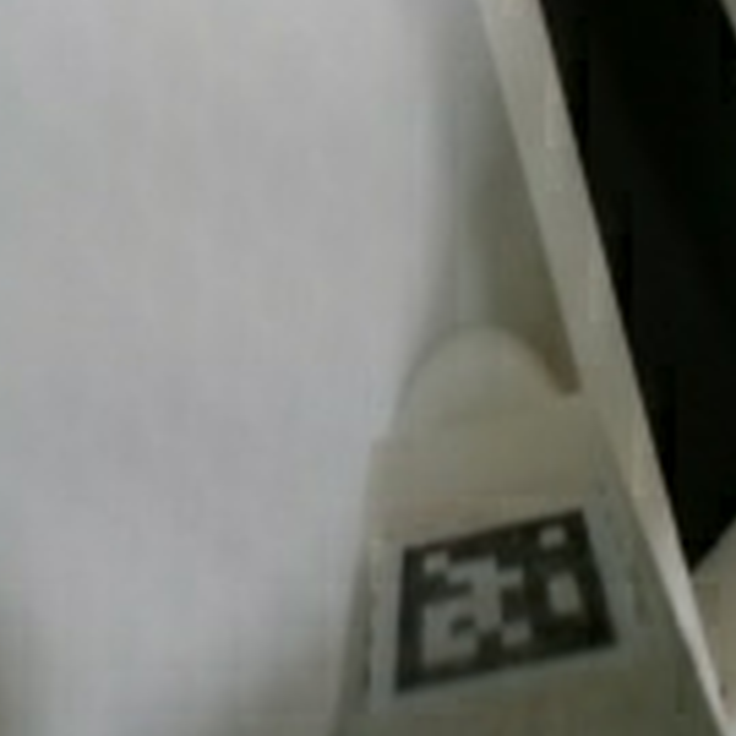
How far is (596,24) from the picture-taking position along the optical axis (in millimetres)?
128

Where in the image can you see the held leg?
[515, 602]

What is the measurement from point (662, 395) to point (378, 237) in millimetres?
49

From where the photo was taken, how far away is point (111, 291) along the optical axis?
133 millimetres

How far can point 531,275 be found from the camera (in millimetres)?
121

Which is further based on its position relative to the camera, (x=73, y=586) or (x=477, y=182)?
(x=73, y=586)

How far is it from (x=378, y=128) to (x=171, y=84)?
0.097 ft

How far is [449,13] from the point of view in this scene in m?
0.12

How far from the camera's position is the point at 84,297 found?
134mm

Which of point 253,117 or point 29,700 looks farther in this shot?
point 29,700

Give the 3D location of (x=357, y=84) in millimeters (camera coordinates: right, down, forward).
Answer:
(-1, -22, 122)

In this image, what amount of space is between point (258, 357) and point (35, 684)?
0.162 ft

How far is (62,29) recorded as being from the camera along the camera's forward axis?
12.8 cm

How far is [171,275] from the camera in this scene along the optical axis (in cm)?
13.1

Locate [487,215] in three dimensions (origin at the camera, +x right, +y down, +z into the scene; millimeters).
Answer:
(17, -12, 121)

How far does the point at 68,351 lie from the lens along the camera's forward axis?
0.445 feet
